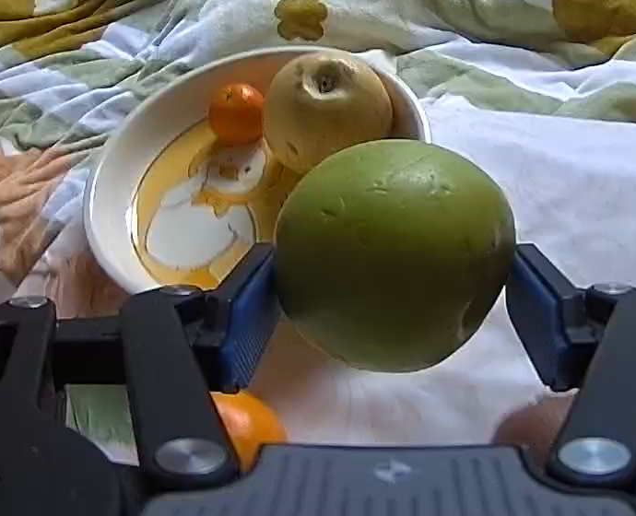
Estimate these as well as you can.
How far away from the viewer does pixel column 530, row 49 sit?

Pixel column 530, row 49 sits about 27.9 inches away.

Depth check: which is nearer the camera, pixel column 453, row 221 or pixel column 136, row 126?

Looks like pixel column 453, row 221.

Which of these two is further from the camera: pixel column 426, row 287, pixel column 257, row 393?

pixel column 257, row 393

What is the depth value of pixel column 411, row 234?

Around 4.5 inches.

So how far away from us is pixel column 171, row 247 in this picture?

Approximately 15.1 inches.

